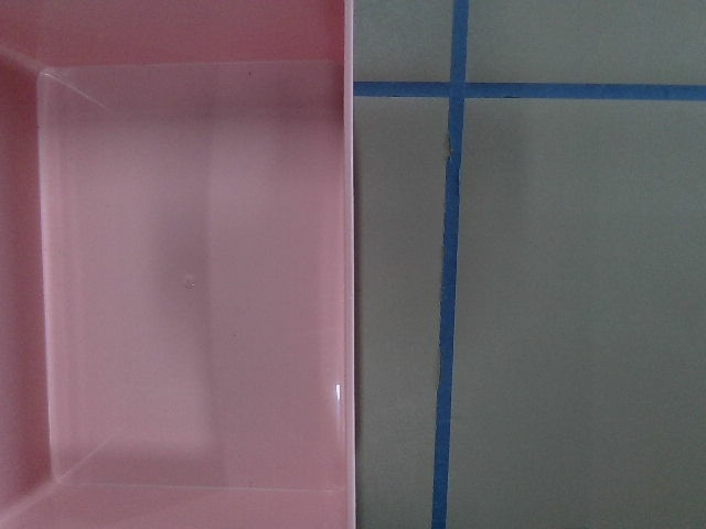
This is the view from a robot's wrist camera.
depth reading for the point at (322, 148) (inches)	14
the point at (220, 513) ↔ the point at (637, 73) distance (inches)	16
3D dist the point at (60, 204) to the point at (255, 262) (inches)	6
sensor-to-point at (494, 330) distance (inches)	14
the point at (255, 262) camera range (inches)	14
depth of the point at (60, 204) (inches)	14
camera-to-point at (218, 149) distance (inches)	14
